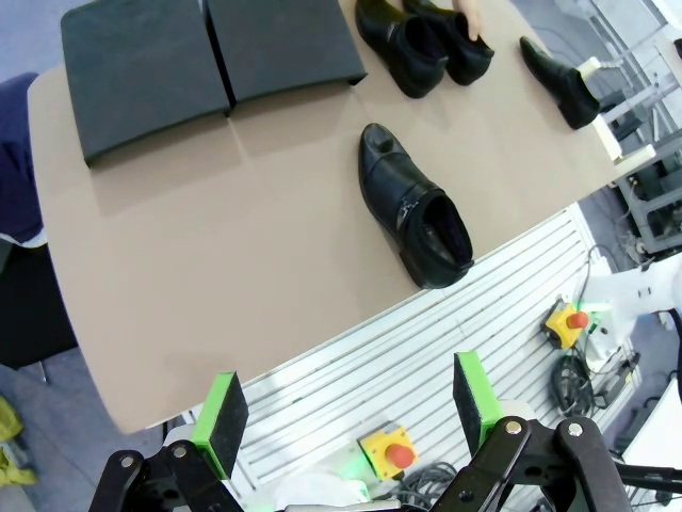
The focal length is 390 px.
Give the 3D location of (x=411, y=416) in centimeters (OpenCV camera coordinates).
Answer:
(12.5, 28.7, 67.4)

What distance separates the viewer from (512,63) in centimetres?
78.1

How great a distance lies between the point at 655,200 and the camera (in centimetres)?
187.9

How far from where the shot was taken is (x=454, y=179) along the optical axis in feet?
2.11

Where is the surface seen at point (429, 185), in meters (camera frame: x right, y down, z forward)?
(0.117, -0.105, 0.515)

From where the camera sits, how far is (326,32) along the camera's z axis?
53.4 cm

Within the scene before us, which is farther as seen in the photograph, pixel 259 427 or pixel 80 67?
pixel 259 427

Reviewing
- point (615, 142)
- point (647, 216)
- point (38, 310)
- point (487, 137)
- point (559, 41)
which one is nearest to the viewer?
point (487, 137)

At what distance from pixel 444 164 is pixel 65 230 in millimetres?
611

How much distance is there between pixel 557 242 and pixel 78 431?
5.406 ft

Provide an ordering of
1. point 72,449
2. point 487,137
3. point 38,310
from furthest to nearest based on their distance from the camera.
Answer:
point 72,449 → point 38,310 → point 487,137

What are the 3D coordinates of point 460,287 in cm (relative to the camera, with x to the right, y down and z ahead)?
(23.6, 5.2, 76.0)

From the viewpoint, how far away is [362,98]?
0.62 m

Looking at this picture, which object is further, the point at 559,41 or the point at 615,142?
the point at 559,41

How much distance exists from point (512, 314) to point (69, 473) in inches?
60.96

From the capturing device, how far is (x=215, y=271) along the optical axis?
1.627 ft

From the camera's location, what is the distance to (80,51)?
391 mm

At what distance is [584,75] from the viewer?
3.621 ft

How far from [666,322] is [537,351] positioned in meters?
2.20

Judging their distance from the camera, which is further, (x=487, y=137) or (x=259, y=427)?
(x=487, y=137)

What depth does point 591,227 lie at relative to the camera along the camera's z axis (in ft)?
6.56

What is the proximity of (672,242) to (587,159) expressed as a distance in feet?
6.11

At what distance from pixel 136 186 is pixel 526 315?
0.80 meters
